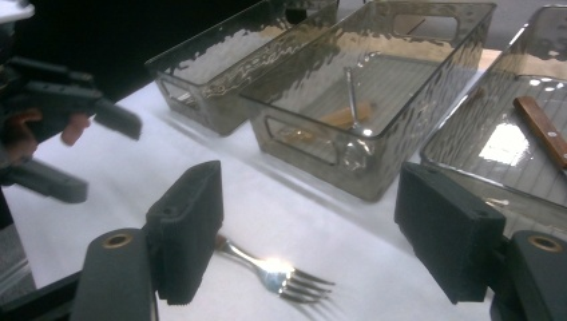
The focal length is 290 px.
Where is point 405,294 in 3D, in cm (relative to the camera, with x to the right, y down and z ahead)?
(8.4, 9.2, 19.8)

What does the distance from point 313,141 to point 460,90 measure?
7.11 inches

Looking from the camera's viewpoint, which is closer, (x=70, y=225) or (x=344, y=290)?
(x=344, y=290)

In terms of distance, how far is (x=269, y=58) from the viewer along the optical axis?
0.375 meters

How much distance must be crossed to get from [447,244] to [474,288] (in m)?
0.012

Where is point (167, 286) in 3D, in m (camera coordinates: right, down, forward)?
(-0.028, 0.030, 0.069)

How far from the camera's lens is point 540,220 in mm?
148

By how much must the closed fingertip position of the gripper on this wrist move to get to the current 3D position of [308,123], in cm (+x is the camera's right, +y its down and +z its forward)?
(1.1, -3.7, 12.4)

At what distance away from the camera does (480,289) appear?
72mm

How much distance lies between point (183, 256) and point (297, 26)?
38.8cm

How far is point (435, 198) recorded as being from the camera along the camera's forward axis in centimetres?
7.9

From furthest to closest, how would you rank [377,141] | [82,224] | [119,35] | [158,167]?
[119,35]
[158,167]
[82,224]
[377,141]

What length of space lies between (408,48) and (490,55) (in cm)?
10.2

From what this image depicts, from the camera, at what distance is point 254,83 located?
0.298 meters

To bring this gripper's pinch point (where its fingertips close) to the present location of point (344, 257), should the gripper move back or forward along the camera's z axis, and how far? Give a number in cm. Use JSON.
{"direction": "forward", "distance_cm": 11.4}

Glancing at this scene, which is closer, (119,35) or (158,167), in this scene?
(158,167)

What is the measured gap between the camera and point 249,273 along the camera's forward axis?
233mm

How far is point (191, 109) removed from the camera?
1.253 ft

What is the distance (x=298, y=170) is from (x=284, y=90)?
9.8 centimetres

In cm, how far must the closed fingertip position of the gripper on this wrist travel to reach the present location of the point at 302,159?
17.3

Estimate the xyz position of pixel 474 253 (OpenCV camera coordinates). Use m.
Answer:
(0.045, 0.022, 0.068)

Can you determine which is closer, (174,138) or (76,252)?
(76,252)

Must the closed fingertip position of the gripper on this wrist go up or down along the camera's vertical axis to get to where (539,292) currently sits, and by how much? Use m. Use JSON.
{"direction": "down", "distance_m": 0.016}

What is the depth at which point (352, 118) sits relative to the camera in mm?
325

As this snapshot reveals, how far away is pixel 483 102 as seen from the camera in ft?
0.860

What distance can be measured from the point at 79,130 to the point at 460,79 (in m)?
0.383

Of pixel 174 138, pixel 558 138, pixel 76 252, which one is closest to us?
pixel 558 138
